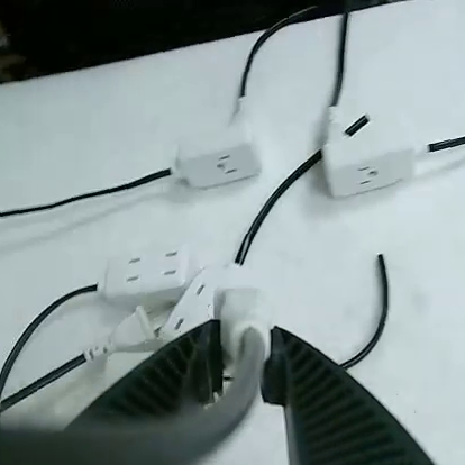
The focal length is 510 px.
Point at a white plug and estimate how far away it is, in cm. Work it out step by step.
Pixel: (216, 157)
Edge pixels: (178, 156), (250, 137)
Apparent size = √((250 − 178)² + (156 − 137)²) = 74 px
Real size ≈ 4.6 cm
Distance from the camera = focal length × real size ÷ apparent size = 510 × 4.6 ÷ 74 = 31.7 cm
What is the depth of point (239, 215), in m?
0.316
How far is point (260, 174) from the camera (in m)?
0.328
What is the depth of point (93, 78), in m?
0.423
